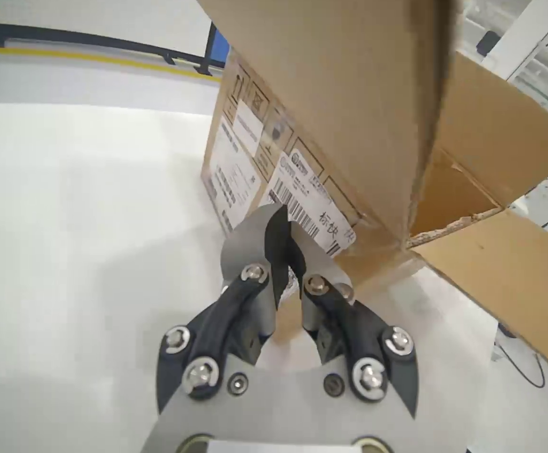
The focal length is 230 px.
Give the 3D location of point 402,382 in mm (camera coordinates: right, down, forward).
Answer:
(35, 43, 59)

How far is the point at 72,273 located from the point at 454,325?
1.577 feet

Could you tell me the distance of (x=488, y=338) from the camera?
1.116ft

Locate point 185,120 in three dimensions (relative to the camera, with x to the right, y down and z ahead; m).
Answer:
(-0.147, -0.176, 0.377)

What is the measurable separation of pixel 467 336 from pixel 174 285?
0.423 metres

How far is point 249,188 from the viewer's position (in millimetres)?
218

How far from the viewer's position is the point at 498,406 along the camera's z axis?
102.8 cm

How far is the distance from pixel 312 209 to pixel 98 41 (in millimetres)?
2340

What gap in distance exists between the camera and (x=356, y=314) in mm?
77

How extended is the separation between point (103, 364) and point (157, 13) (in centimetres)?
236.6

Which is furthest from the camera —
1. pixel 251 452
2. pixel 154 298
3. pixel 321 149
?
pixel 154 298

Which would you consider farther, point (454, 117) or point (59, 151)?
point (454, 117)

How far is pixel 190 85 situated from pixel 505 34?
543.2cm

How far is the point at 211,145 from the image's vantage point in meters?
0.261

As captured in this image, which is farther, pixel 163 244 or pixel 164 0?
pixel 164 0

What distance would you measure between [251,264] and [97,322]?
15.6cm

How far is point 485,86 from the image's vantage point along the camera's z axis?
11.33 inches

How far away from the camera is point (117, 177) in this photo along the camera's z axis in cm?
25.8

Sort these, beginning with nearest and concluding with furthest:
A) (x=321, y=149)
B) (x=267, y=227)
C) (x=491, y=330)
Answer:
(x=267, y=227) → (x=321, y=149) → (x=491, y=330)

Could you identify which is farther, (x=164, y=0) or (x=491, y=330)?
(x=164, y=0)

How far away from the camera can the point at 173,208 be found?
0.264 meters

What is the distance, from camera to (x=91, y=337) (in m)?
0.165

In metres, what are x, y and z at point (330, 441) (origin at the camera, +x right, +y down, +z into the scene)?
(0.012, 0.048, 0.048)
